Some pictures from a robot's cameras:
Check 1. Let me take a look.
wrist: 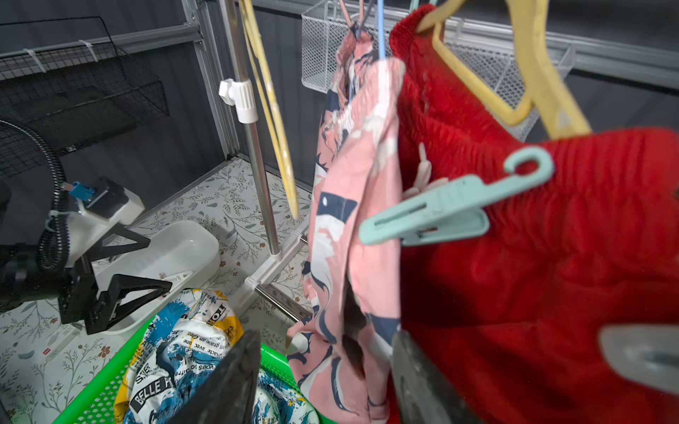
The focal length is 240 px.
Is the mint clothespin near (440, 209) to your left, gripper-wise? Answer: no
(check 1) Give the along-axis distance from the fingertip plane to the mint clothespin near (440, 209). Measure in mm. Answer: roughly 27 mm
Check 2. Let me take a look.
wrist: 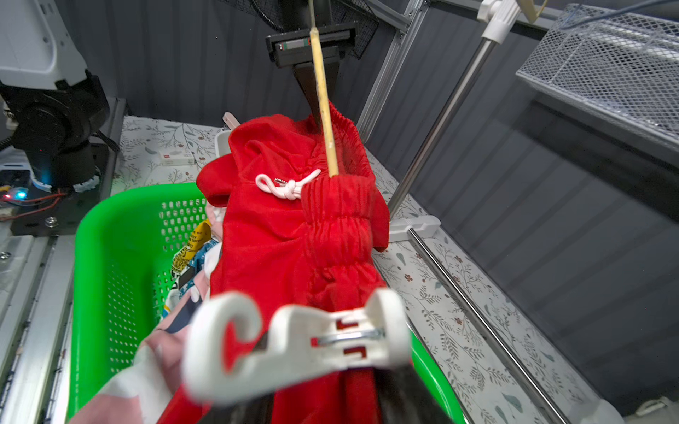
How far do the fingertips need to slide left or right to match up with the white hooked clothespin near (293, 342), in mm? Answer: 10 mm left
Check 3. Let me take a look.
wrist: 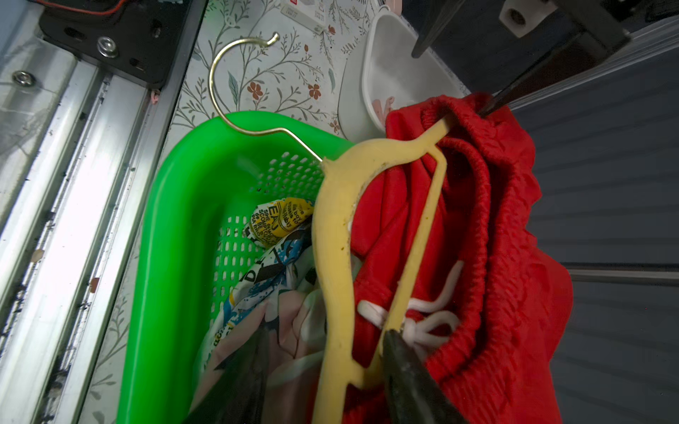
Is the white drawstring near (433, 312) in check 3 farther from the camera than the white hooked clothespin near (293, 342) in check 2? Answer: yes
